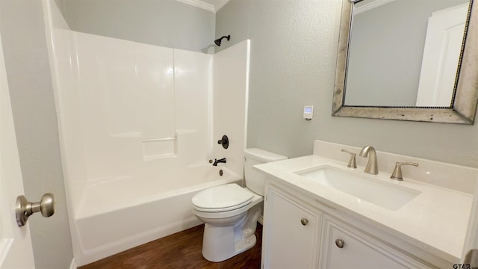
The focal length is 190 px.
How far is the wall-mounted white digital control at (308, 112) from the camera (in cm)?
142.1
